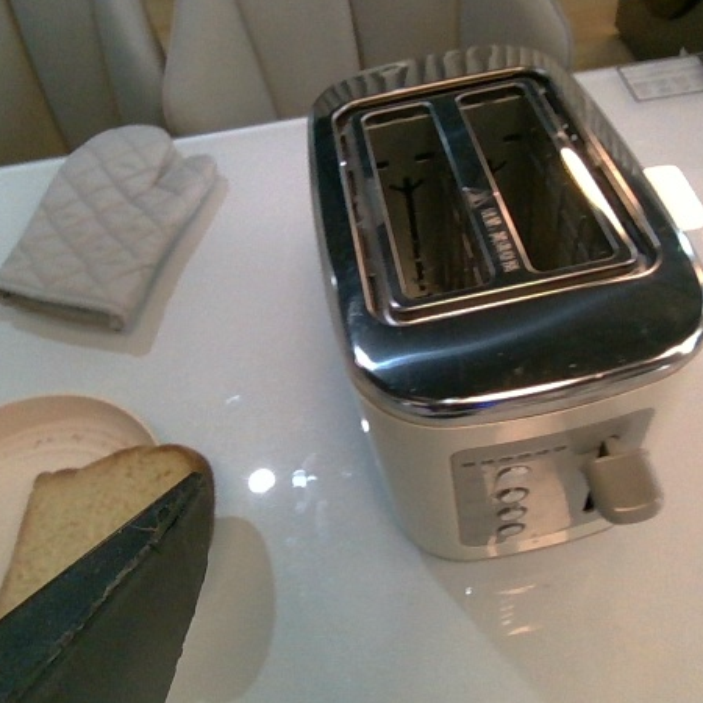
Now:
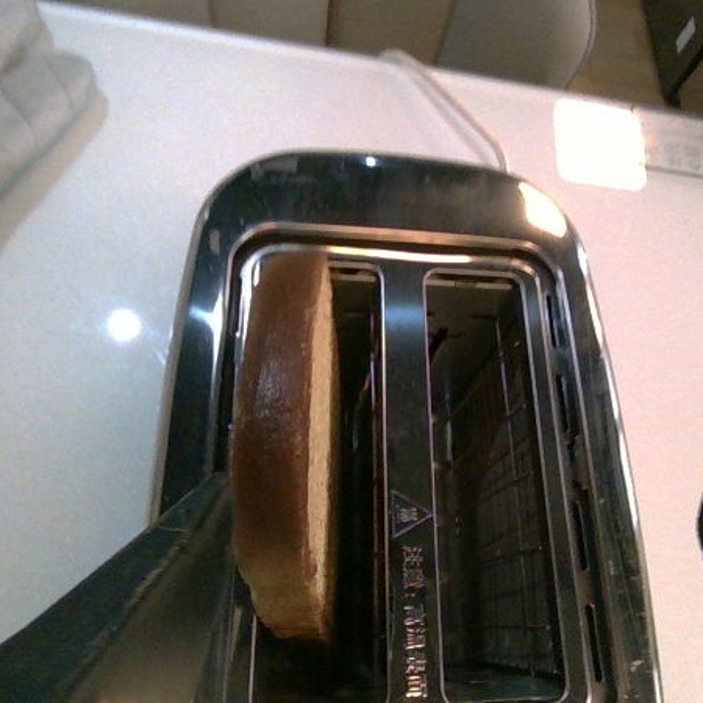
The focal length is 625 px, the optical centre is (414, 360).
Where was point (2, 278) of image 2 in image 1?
[184, 293]
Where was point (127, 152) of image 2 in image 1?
[246, 203]
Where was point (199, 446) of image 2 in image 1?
[342, 204]
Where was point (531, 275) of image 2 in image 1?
[529, 83]
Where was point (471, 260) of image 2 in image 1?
[485, 86]
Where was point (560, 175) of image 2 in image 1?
hidden
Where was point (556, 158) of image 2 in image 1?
hidden
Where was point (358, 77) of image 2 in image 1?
hidden
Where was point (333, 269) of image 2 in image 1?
[399, 115]
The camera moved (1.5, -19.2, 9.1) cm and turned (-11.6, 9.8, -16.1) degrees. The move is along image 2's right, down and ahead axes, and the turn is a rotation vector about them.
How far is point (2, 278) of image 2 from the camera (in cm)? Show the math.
Same point in image 1: (184, 293)
Lens distortion: small
Corrected for the turn = (184, 293) rotated by (11.6, -9.8, 16.1) degrees = (88, 62)
Shift in y = 62 - 278 = -216 px
Pixels from centre = 62 - 360 = -298 px
Depth = (focal length * move down - pixels from centre * move ahead) / shift = (625 * (-19.2) - (-298) * 9.1) / (-216) = (-12000 - (-2711.8)) / (-216) = -9288.2 / (-216) = 43.0 cm
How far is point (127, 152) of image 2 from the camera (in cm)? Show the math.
Same point in image 1: (246, 203)
Lens distortion: small
Corrected for the turn = (246, 203) rotated by (11.6, -9.8, 16.1) degrees = (184, -19)
Shift in y = -19 - 152 = -171 px
Pixels from centre = -19 - 360 = -379 px
Depth = (focal length * move down - pixels from centre * move ahead) / shift = (625 * (-19.2) - (-379) * 9.1) / (-171) = (-12000 - (-3448.9)) / (-171) = -8551.1 / (-171) = 50.0 cm
